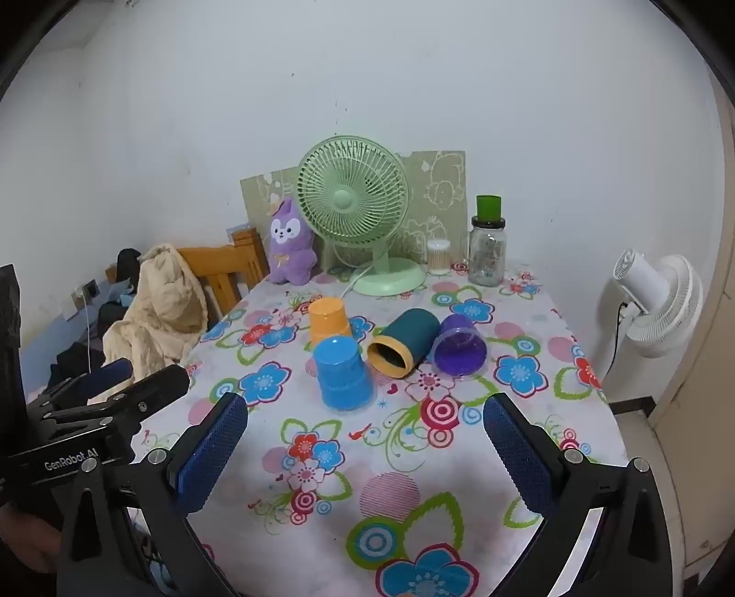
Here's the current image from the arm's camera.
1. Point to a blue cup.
342,377
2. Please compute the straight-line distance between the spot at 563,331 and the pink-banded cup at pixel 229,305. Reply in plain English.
I don't see a pink-banded cup.
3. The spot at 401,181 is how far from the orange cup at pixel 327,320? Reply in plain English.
The real-world distance between the orange cup at pixel 327,320 and the spot at 401,181 is approximately 26.1 centimetres.
